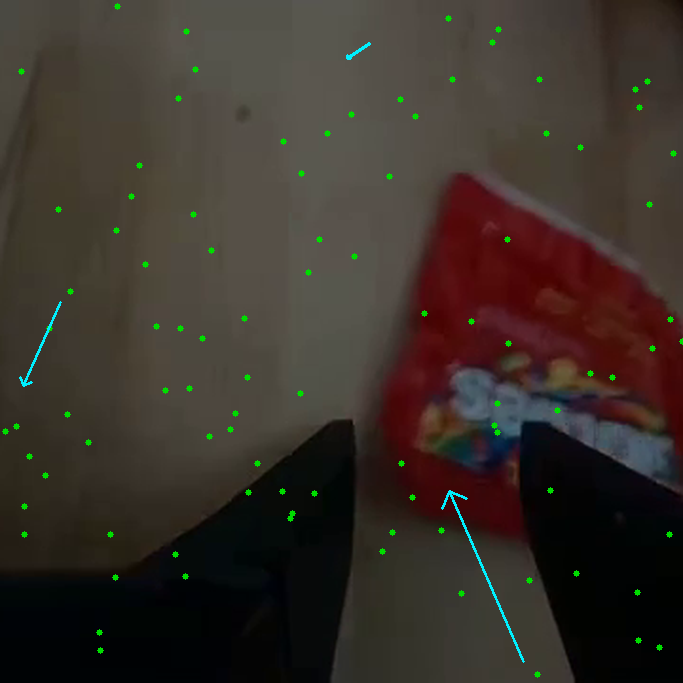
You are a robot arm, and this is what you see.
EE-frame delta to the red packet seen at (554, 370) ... right by 0.026 m, up by 0.006 m and forward by 0.025 m
